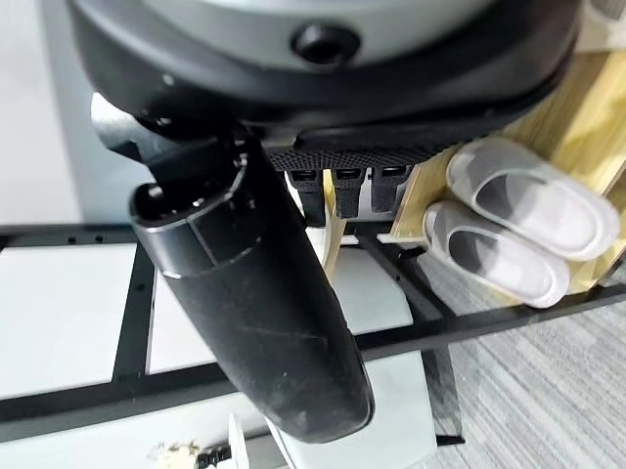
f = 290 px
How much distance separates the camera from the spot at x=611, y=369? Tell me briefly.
Close to 59.8 cm.
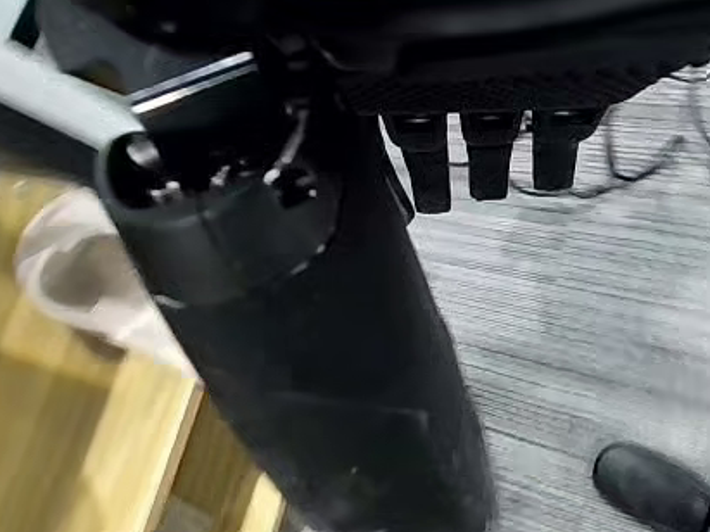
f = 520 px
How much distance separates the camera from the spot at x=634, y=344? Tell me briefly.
Close to 56.6 cm.
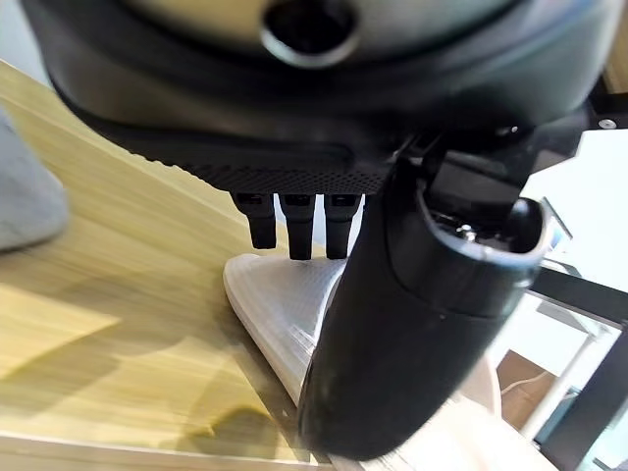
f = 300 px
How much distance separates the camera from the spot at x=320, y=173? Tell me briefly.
Close to 7.0 cm.
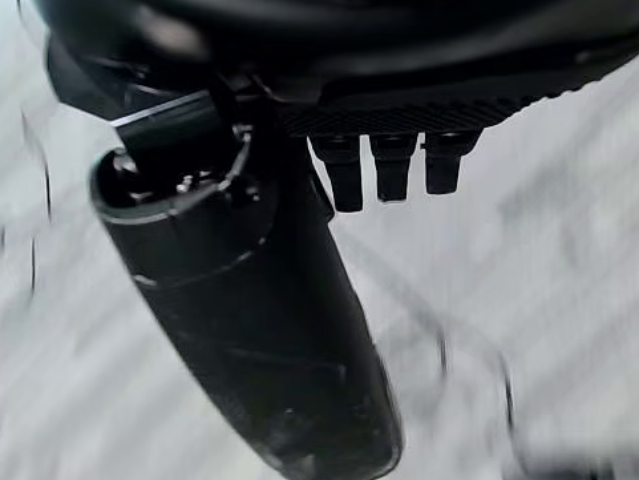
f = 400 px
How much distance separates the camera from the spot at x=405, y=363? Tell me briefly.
Close to 61.3 cm.
